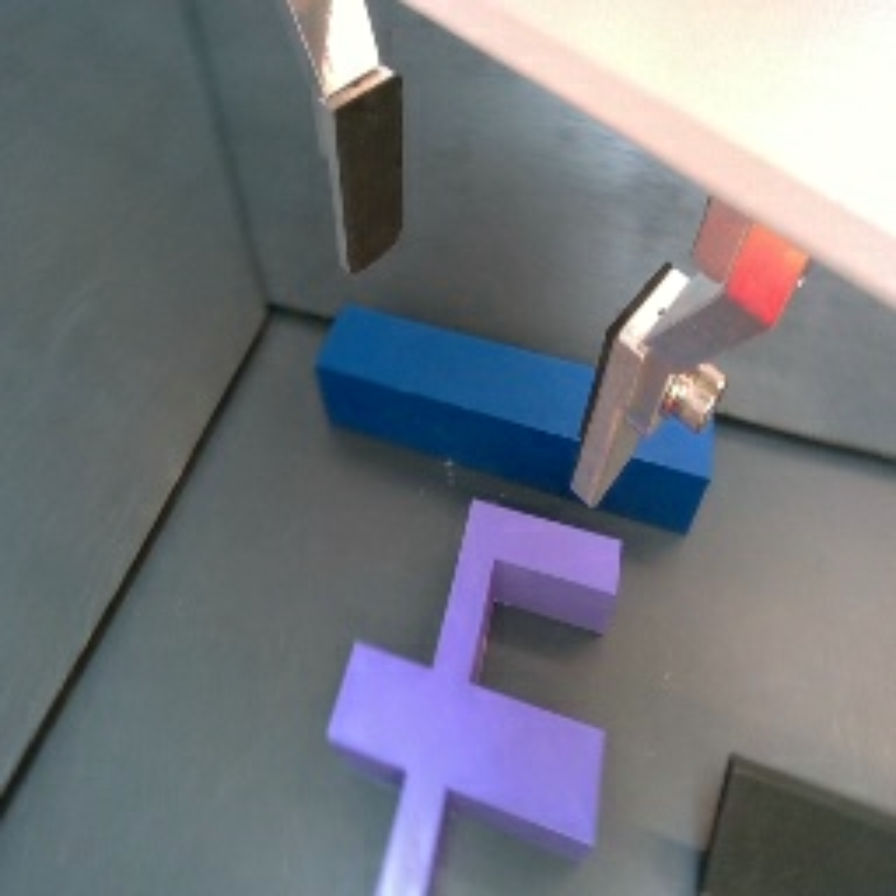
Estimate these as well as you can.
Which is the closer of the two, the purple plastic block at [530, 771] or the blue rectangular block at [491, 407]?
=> the purple plastic block
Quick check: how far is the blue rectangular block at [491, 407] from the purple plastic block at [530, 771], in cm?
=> roughly 12.6 cm
